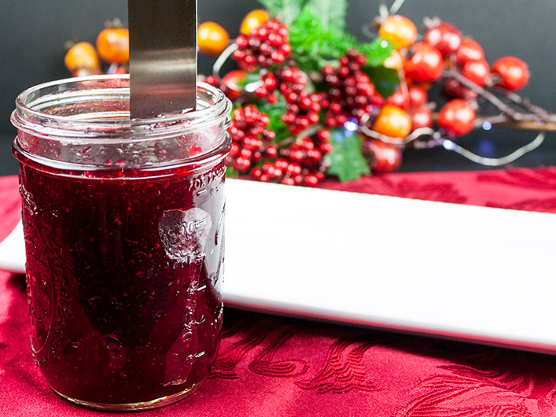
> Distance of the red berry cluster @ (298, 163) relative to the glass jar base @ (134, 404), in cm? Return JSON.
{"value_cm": 25.1}
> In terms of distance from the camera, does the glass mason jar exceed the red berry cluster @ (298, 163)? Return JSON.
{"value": false}
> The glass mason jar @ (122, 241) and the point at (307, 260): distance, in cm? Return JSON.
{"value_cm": 11.1}
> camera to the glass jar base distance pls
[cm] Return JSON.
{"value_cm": 34.2}
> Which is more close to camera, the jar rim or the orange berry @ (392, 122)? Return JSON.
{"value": "jar rim"}
